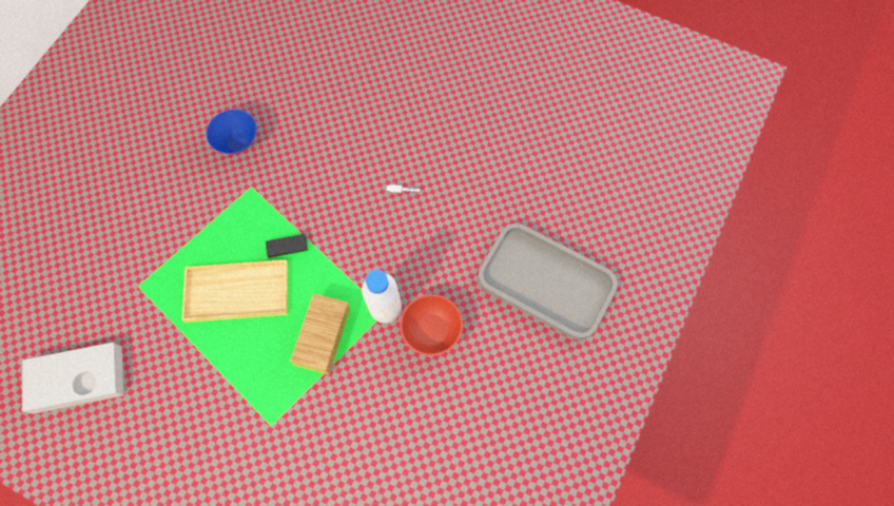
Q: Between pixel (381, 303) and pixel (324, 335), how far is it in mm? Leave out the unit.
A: 110
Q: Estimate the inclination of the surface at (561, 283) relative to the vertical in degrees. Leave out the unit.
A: 90
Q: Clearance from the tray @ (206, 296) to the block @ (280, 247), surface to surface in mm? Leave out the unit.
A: 9
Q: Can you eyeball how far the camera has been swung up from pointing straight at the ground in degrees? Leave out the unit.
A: 20
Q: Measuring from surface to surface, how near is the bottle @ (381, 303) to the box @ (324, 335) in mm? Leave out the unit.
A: 28
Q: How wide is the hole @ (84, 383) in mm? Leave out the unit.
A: 34
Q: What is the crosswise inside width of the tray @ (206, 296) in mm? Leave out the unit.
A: 79
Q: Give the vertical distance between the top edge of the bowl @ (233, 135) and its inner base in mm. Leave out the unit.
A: 37
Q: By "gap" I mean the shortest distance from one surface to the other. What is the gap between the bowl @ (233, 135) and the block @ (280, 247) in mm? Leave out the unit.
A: 149
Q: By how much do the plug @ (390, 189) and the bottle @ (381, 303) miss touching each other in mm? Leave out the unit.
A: 164
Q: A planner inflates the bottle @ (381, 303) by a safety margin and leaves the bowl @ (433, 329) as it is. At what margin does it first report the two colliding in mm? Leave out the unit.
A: 9
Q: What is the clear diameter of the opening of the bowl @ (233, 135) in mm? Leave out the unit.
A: 78
